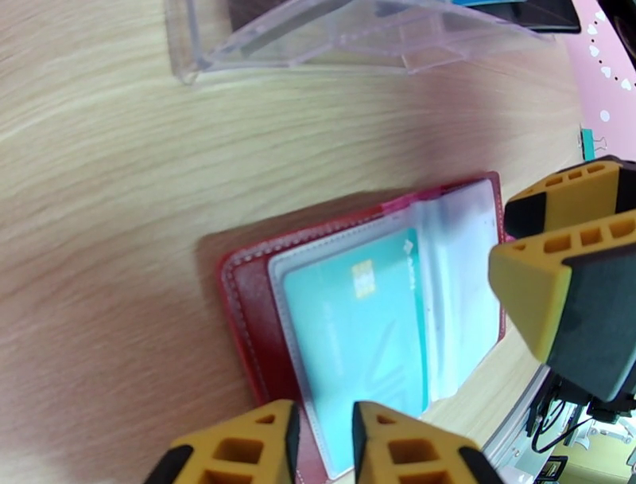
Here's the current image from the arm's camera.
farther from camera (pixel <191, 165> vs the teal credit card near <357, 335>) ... the teal credit card near <357, 335>
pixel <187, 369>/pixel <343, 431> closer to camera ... pixel <187, 369>
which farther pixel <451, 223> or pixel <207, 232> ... pixel <451, 223>
